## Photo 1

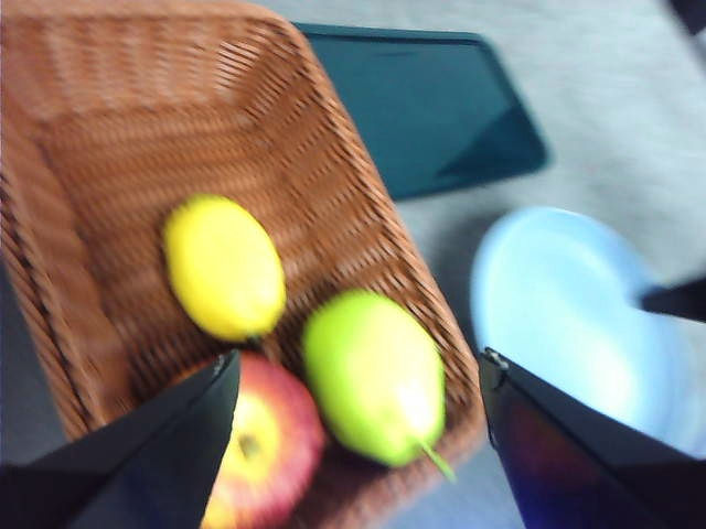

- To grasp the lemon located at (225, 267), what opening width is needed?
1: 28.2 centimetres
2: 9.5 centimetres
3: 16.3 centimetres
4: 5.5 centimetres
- 4
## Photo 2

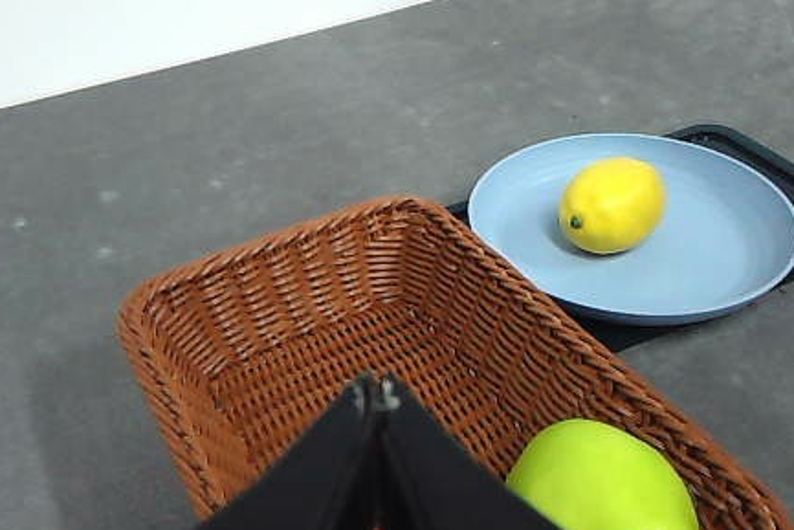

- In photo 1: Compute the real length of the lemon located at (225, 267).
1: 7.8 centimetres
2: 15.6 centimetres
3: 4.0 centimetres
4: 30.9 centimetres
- 1
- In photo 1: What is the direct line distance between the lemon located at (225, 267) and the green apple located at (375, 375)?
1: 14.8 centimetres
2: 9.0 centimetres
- 2
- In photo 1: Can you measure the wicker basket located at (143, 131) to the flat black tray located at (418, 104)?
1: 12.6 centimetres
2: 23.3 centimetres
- 2
